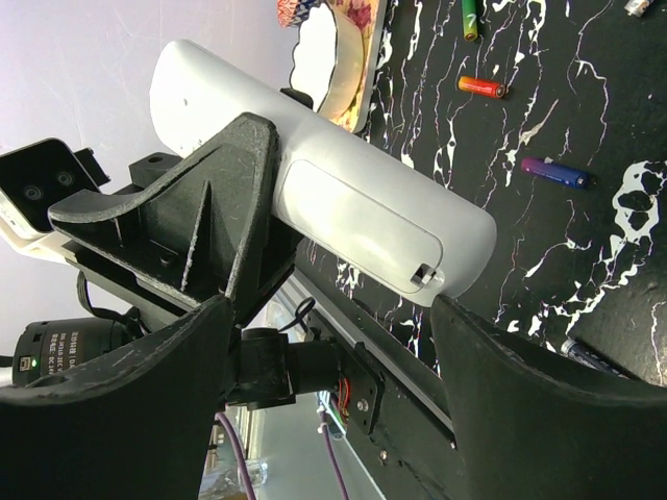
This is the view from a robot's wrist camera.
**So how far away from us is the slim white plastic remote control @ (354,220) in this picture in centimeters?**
14.0 centimetres.

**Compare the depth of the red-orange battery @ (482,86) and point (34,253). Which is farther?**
The red-orange battery @ (482,86).

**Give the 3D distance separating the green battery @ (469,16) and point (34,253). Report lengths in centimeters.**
34.3 centimetres.

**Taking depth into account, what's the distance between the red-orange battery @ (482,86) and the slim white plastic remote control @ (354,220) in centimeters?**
23.0 centimetres.

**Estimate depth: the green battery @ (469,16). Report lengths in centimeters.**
32.2 centimetres.

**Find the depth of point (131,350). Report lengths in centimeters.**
9.4 centimetres.

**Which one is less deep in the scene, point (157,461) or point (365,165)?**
Point (157,461).

